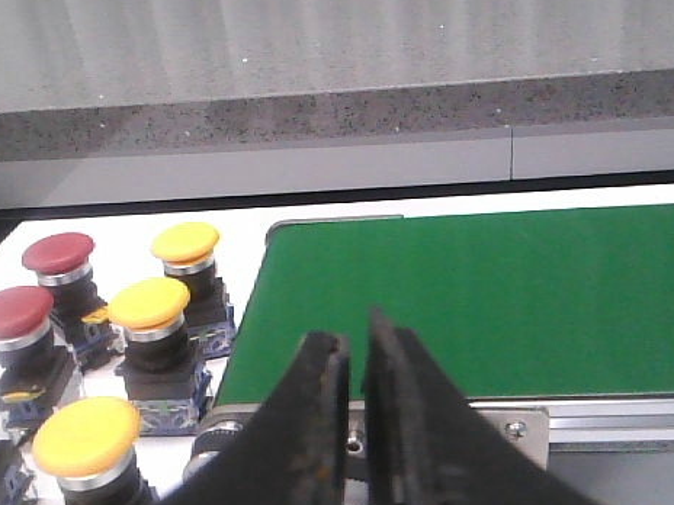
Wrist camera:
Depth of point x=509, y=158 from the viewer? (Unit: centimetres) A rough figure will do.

The camera is 57 centimetres from point x=509, y=158.

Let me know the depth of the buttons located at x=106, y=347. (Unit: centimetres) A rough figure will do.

43 centimetres.

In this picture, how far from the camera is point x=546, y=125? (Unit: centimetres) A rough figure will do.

Roughly 54 centimetres.

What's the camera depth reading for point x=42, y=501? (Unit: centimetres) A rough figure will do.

I'd say 35 centimetres.

